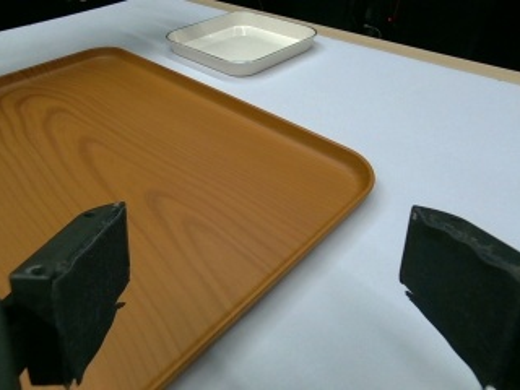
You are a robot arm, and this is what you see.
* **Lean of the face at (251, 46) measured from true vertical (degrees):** 90
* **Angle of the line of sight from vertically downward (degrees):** 46
